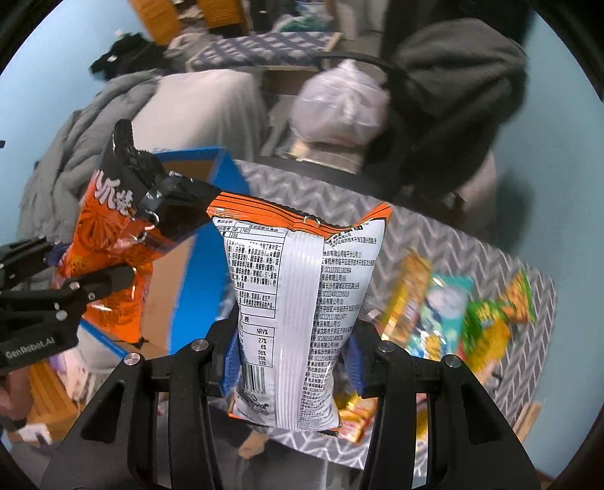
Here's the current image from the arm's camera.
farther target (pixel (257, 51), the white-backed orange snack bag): pixel (257, 51)
